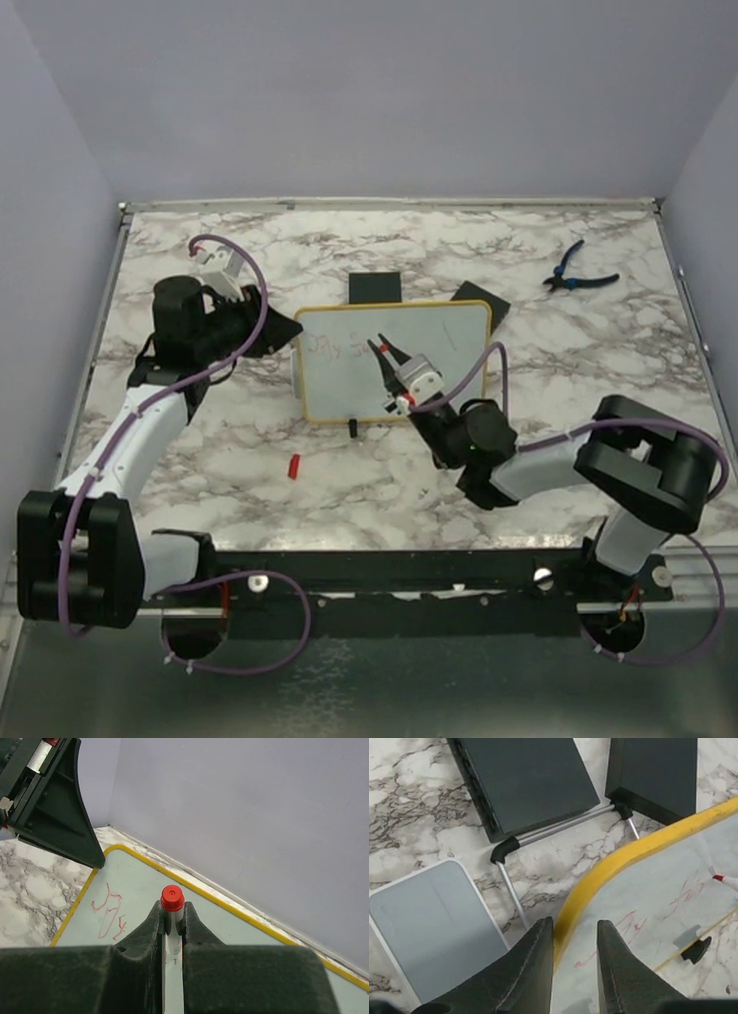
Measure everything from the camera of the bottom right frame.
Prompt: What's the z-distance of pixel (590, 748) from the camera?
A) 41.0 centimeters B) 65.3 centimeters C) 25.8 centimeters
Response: A

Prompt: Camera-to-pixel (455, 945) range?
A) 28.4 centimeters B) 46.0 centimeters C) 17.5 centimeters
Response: A

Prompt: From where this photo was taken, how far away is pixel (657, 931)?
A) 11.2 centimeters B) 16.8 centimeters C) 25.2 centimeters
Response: C

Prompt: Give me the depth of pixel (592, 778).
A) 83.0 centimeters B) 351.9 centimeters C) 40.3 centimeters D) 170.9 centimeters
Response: C

